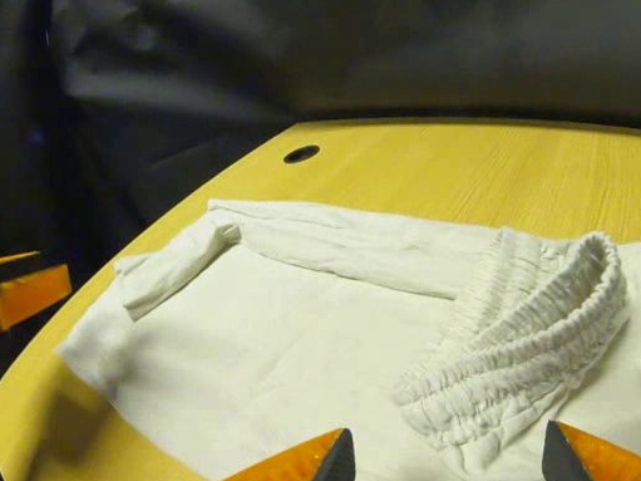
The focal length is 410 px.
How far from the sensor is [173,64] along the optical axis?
618 mm

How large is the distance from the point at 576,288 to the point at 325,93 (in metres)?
0.530

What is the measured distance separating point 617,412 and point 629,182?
0.947ft

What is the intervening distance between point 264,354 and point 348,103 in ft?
1.473

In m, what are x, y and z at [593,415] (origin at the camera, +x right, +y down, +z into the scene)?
(0.125, 0.096, 0.141)

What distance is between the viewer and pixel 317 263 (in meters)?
0.353

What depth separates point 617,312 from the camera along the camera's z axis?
15.0 cm

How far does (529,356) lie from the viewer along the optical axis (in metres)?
0.139

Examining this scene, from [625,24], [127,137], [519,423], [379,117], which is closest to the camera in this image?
[519,423]

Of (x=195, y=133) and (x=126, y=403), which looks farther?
(x=195, y=133)

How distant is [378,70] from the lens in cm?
51.3

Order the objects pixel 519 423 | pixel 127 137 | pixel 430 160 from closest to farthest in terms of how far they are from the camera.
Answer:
pixel 519 423 → pixel 430 160 → pixel 127 137

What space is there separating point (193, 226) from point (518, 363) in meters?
0.422

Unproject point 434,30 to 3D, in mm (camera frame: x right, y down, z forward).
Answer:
(120, -301, 426)

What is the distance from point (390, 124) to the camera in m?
0.614

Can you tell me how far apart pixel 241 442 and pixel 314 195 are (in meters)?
0.343

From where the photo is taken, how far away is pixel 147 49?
59.6 centimetres

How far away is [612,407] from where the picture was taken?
138 mm

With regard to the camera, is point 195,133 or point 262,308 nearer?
point 262,308

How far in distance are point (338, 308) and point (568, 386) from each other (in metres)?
0.183

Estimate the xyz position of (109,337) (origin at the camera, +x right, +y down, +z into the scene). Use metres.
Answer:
(-0.242, 0.109, 0.390)

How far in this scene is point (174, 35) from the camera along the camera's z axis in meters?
0.571

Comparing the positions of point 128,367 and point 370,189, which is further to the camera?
point 370,189
